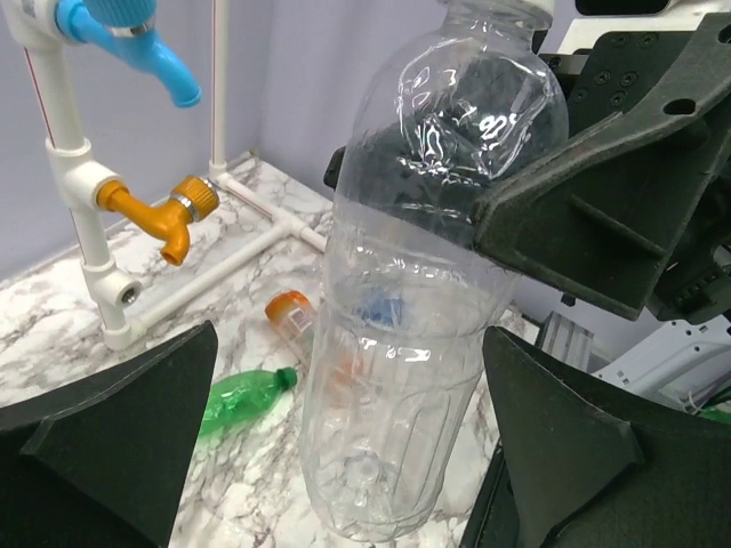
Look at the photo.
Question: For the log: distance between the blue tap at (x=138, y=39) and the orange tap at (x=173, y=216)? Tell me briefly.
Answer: 159mm or so.

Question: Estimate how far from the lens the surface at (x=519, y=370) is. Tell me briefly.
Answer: It's roughly 115mm from the lens.

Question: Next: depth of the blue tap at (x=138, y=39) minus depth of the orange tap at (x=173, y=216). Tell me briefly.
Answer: Estimated -128mm.

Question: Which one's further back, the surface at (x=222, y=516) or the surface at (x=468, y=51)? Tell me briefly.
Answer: That's the surface at (x=222, y=516).

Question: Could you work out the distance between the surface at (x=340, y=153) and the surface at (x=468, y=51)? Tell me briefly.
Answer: Roughly 52mm in a straight line.

